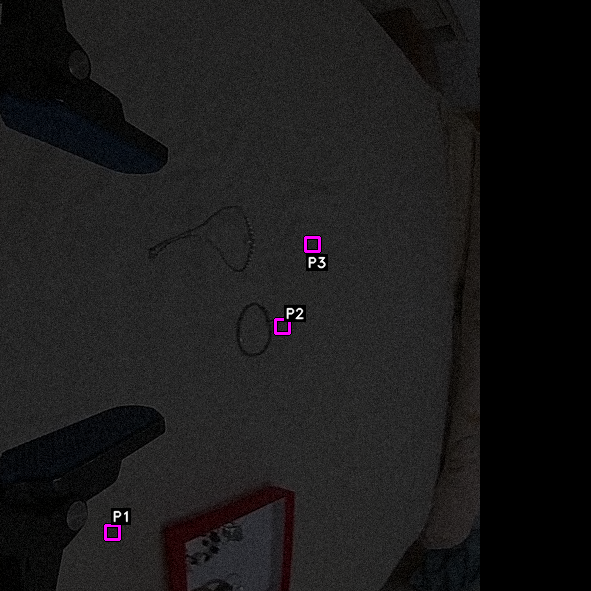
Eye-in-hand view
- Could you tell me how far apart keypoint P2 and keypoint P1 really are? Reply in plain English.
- It's about 35.1 centimeters.
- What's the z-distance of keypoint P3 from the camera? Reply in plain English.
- The camera is 63.1 centimeters from keypoint P3.
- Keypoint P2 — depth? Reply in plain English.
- Roughly 56.9 centimeters from the viewpoint.
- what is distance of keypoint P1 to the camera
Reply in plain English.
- Approximately 35.3 centimeters.
